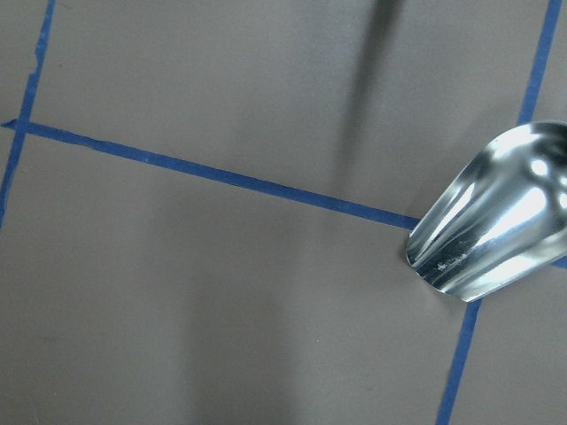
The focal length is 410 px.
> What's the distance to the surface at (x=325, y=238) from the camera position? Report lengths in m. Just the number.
0.335
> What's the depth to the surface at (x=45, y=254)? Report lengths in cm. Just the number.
35.0
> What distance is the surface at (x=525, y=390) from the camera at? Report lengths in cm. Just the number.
32.6
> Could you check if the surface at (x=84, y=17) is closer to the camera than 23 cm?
No.
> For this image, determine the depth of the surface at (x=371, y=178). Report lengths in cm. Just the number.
33.2
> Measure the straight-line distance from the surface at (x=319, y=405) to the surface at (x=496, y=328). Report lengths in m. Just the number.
0.156
